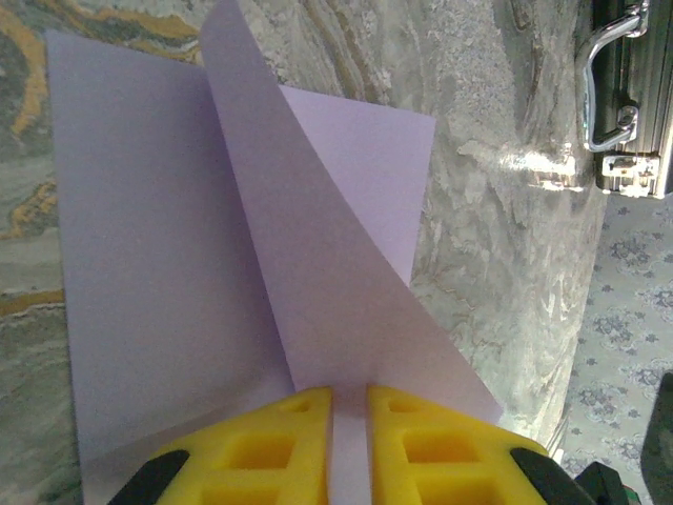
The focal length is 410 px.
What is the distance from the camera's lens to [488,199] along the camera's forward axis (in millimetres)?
198

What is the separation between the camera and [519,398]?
33.7cm

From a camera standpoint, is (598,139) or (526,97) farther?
(598,139)

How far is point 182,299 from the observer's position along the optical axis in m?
0.08

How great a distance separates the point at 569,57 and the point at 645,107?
101 millimetres

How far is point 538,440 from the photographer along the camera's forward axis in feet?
1.50

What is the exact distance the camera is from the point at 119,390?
0.07 m

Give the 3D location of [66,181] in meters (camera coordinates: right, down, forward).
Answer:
(-0.041, -0.011, 0.061)

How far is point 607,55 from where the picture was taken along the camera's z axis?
0.29 metres

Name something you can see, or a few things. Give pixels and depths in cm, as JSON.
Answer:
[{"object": "sheet", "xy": [159, 233], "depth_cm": 7.4}]

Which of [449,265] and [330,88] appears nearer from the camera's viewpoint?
[330,88]

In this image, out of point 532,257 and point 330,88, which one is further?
point 532,257

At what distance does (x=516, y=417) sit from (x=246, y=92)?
0.36m

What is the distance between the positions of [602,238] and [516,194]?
0.49m

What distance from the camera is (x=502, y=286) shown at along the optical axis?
241 mm

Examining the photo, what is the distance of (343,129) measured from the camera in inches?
4.22

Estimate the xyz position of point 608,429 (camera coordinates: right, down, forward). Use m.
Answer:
(0.402, 0.266, 0.615)

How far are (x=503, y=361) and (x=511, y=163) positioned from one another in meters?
0.14
